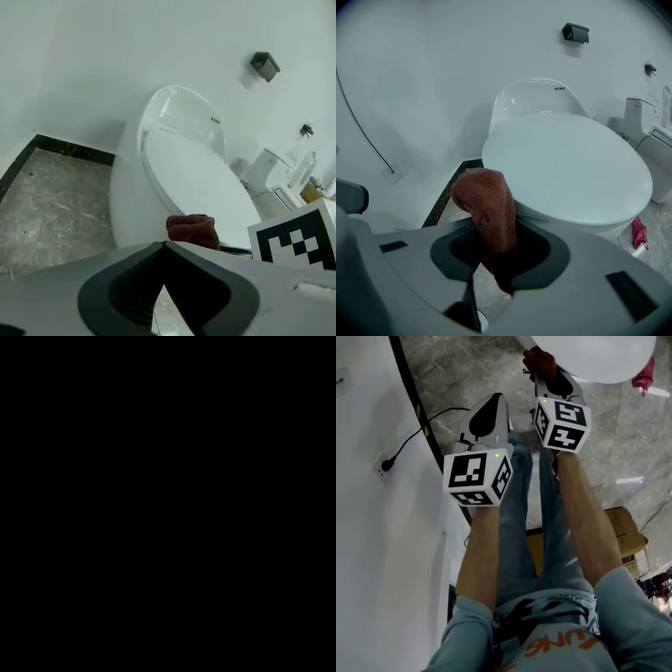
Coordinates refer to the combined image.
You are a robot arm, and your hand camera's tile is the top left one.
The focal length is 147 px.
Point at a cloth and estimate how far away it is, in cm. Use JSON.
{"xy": [192, 229], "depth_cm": 18.2}
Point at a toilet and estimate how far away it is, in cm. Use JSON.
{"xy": [185, 170], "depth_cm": 34.7}
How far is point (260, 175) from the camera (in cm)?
102.1
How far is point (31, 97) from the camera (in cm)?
53.7
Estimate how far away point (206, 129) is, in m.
0.61
